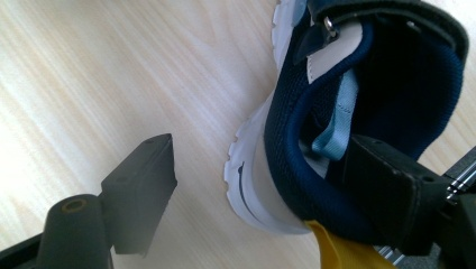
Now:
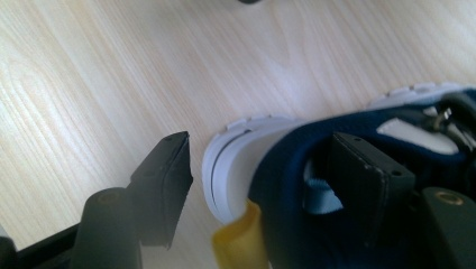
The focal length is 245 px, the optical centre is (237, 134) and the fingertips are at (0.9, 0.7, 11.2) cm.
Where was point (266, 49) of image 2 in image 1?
[191, 29]
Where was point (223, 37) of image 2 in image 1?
[145, 18]
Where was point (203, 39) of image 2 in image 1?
[125, 21]
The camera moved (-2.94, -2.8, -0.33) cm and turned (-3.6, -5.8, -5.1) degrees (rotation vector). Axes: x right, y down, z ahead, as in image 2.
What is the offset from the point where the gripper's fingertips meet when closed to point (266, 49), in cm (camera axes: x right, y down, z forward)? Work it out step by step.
Same point in image 1: (191, 29)
Lens distortion: small
Without the rotation = (191, 29) rotated by (3.6, 5.8, 5.1) degrees = (226, 9)
Parallax in x = 226 - 266 = -40 px
Pixels from centre = 226 - 237 = -11 px
Depth = (focal length * move right - pixels from centre * move ahead) / parallax = (245 * (-2.94) - (-11) * (-0.33)) / (-40) = (-720.3 - 3.63) / (-40) = -723.93 / (-40) = 18.1 cm
Right of the camera = (x - centre x) * depth / focal length = (266 - 237) * 18.1 / 245 = 2.1 cm
Down from the camera = (y - centre y) * depth / focal length = (49 - 134) * 18.1 / 245 = -6.3 cm
From the fingertips = (right, down, depth) - fingertips = (2.1, -6.3, 18.1) - (0.9, 0.7, 11.2) = (1.2, -7.0, 6.9) cm
Would the fingertips close on that exact spot? no
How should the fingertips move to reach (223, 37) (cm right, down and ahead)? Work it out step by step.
Same point in image 1: (145, 18)
Lens distortion: small
Without the rotation = (145, 18) rotated by (3.6, 5.8, 5.1) degrees = (181, -4)
Parallax in x = 181 - 223 = -42 px
Pixels from centre = 181 - 237 = -56 px
Depth = (focal length * move right - pixels from centre * move ahead) / parallax = (245 * (-2.94) - (-56) * (-0.33)) / (-42) = (-720.3 - 18.48) / (-42) = -738.78 / (-42) = 17.6 cm
Right of the camera = (x - centre x) * depth / focal length = (223 - 237) * 17.6 / 245 = -1.0 cm
Down from the camera = (y - centre y) * depth / focal length = (37 - 134) * 17.6 / 245 = -7.0 cm
From the fingertips = (right, down, depth) - fingertips = (-1.0, -7.0, 17.6) - (0.9, 0.7, 11.2) = (-1.9, -7.7, 6.4) cm
Would the fingertips close on that exact spot? no
